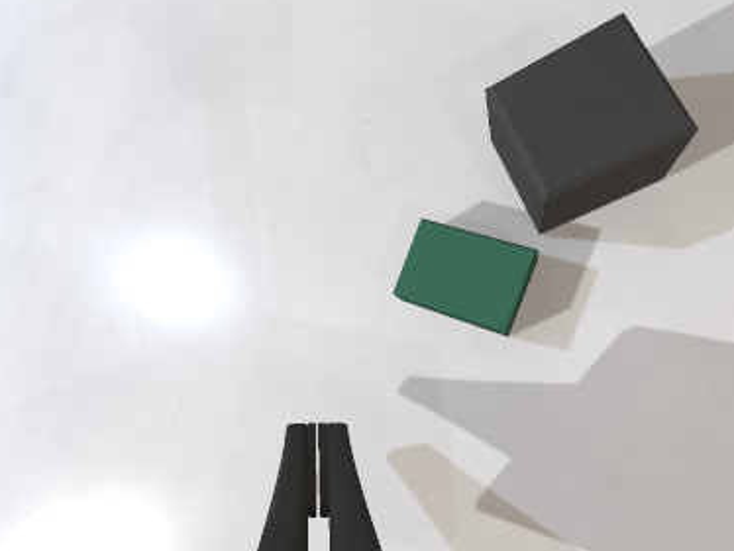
camera to the block located at (466, 275) distance pls
Options: 2 cm | 4 cm | 7 cm | 14 cm
Answer:
14 cm
Say which is more distant from the camera: the spot at (61, 77) or the spot at (334, 6).
Options: the spot at (61, 77) | the spot at (334, 6)
Answer:
the spot at (61, 77)
Who's closer to the camera, the spot at (112, 116) or the spot at (707, 150)?
Options: the spot at (707, 150) | the spot at (112, 116)
Answer:
the spot at (707, 150)
Tell me if the spot at (391, 34) is nearer to the camera than 10 cm.
Options: Yes | No
Answer:
No
Which is at less depth: the spot at (167, 499) or the spot at (218, 79)?
Options: the spot at (167, 499) | the spot at (218, 79)
Answer:
the spot at (167, 499)
For the log: distance between the block located at (466, 275) and the spot at (391, 34)?
Options: 1 cm | 9 cm | 5 cm | 2 cm
Answer:
9 cm
Please determine how far apart the spot at (707, 150) and the spot at (61, 77) are.
Options: 241 cm | 51 cm | 111 cm | 24 cm
Answer:
24 cm
